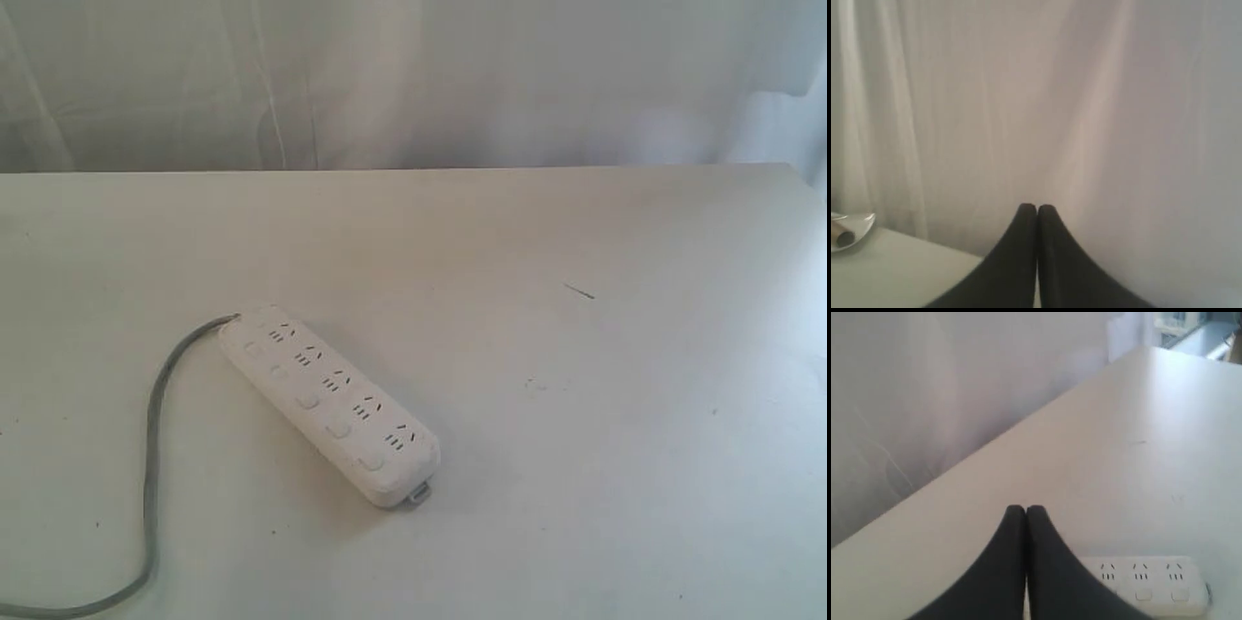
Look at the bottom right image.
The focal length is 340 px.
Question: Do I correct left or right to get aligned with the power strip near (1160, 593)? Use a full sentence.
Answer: In the photo, the power strip near (1160, 593) is found to the right of the gripper.

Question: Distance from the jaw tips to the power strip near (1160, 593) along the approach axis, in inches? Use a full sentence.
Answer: Along where the gripper points, the separation between its tips and the power strip near (1160, 593) is 8.8 inches.

